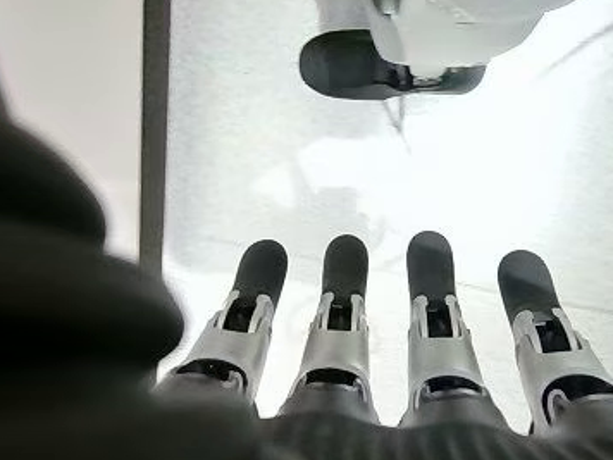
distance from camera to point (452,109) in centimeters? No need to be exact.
53 centimetres
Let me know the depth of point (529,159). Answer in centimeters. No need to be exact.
52 centimetres
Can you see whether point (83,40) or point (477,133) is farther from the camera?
point (477,133)
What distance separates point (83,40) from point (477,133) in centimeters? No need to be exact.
37 centimetres
